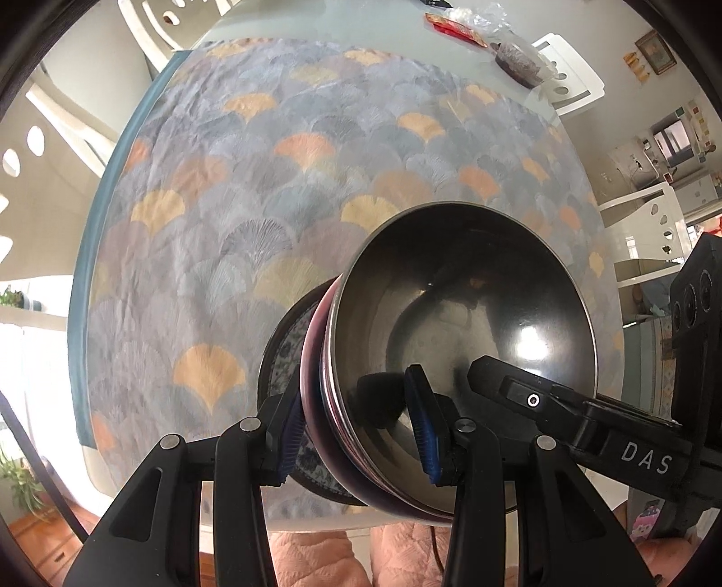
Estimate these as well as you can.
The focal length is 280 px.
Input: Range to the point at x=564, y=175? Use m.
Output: 0.320
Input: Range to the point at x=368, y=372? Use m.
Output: 0.122
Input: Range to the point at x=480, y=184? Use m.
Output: 0.257
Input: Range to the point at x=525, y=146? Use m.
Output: 0.300
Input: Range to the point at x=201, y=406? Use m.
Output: 0.157
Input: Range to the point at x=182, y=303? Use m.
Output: 0.164
